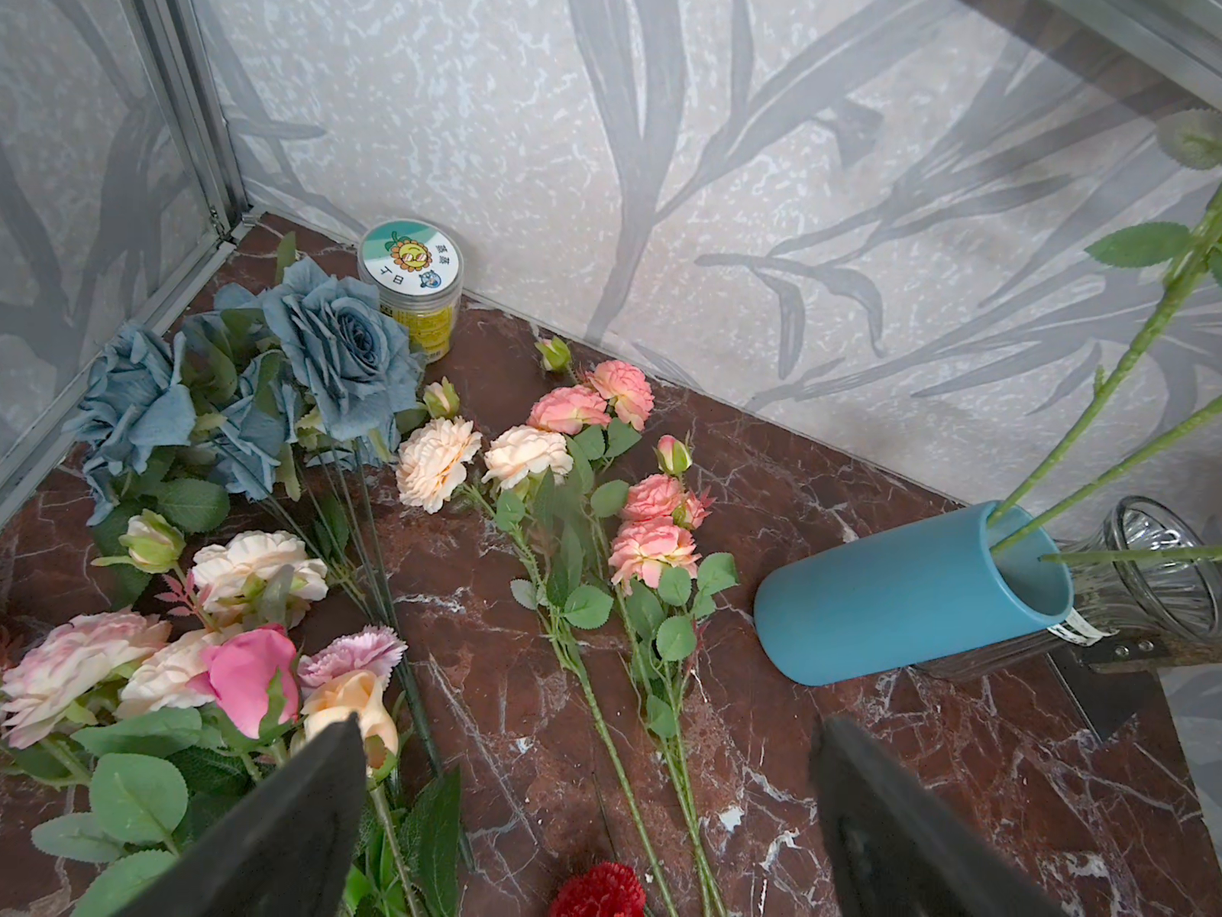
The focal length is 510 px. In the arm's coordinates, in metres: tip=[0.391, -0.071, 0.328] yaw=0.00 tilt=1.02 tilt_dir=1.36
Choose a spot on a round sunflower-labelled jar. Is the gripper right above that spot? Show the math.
Round sunflower-labelled jar: pixel (410, 277)
Spot straight below the gripper: (441, 761)
Error right in the image ≈ -0.074 m
Error up in the image ≈ 0.319 m
Image right, in the arm's axes = (cos(yaw), sin(yaw)) = (cos(0.00), sin(0.00)) = (1.000, 0.000)
Image up, in the arm's axes = (-sin(yaw), cos(yaw)) = (0.000, 1.000)
Move = error right · image right + error up · image up = -0.074 · (1.000, 0.000) + 0.319 · (0.000, 1.000) = (-0.074, 0.319) m
Goal = tip + move = (0.391, -0.071) + (-0.074, 0.319) = (0.317, 0.248) m
Length of the move = √((-0.074)² + 0.319²) = 0.327 m
Lined up (within 0.02 m)? 0.327 ≥ 0.02, so no
